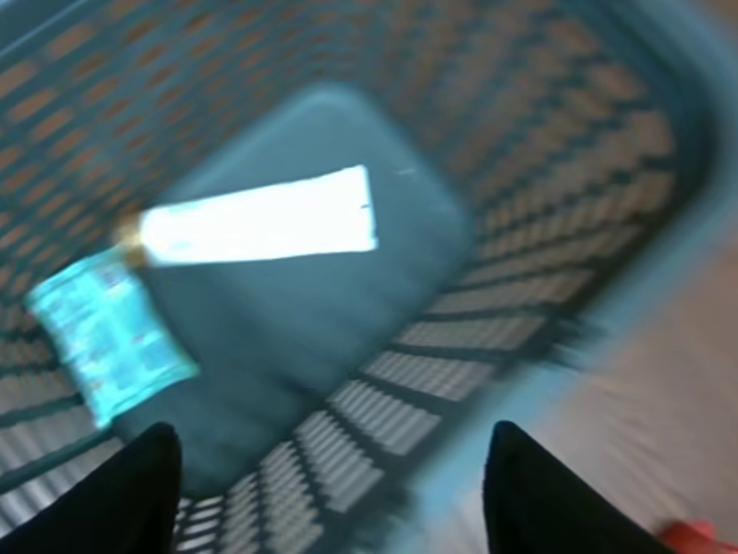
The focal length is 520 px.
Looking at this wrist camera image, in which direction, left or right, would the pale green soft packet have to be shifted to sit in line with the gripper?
Right

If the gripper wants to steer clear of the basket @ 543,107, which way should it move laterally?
Left

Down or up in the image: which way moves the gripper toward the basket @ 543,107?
Up

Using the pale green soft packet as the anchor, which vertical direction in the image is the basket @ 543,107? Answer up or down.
Up

